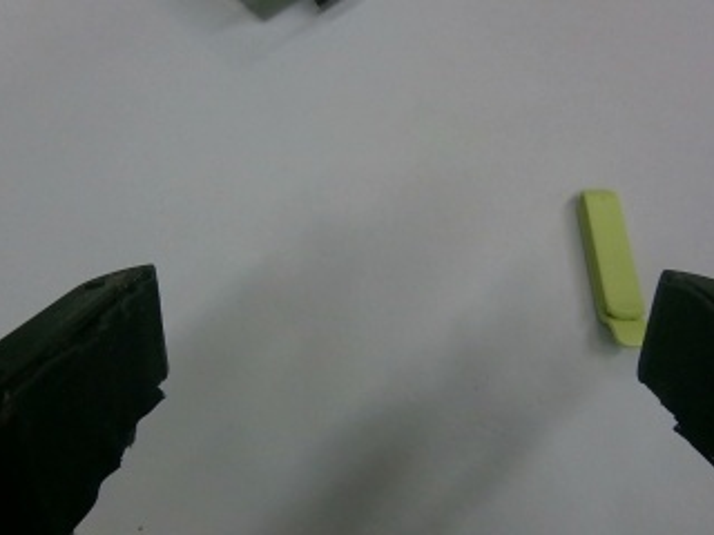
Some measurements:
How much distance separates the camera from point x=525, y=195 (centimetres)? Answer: 20.8 cm
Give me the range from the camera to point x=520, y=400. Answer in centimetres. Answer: 17.5 cm
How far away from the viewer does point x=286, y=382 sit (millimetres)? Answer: 180 mm
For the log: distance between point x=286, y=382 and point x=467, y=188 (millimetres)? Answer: 111 mm
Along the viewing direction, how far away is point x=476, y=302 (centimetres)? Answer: 19.0 cm
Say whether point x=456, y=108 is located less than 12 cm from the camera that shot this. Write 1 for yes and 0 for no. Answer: 0
